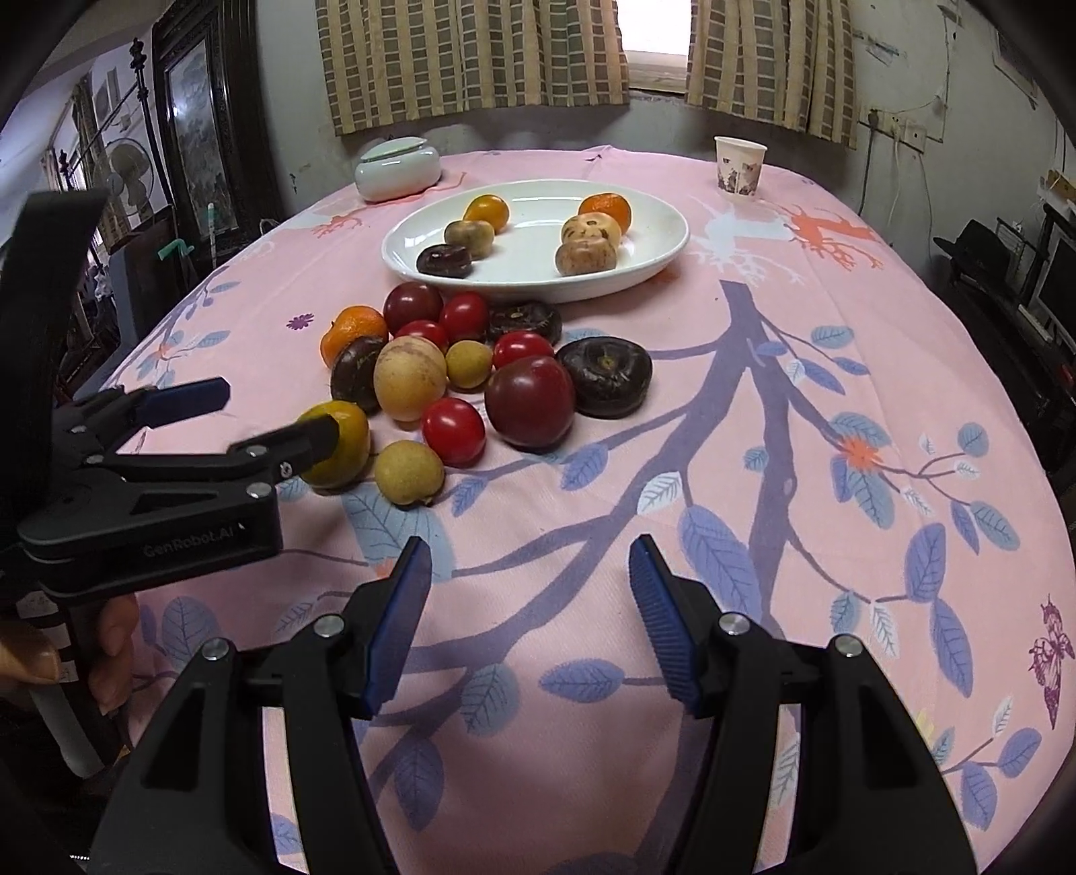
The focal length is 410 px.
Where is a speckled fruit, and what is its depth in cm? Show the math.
Pixel: (409, 371)
Edges: (380, 405), (436, 347)
Apparent size = sqrt((436 - 380)^2 + (405 - 347)^2) = 81 px
Actual size: about 3.9 cm
Distance = focal length * actual size / apparent size = 410 * 3.9 / 81 = 19.7 cm
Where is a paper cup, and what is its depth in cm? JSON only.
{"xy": [741, 159], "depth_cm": 38.6}
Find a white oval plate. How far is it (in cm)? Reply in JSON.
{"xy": [521, 271], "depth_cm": 29.9}
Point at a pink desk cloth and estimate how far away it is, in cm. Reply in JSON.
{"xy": [824, 453], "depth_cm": 17.0}
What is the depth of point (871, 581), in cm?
12.1
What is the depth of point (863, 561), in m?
0.128
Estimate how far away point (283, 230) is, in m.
0.483
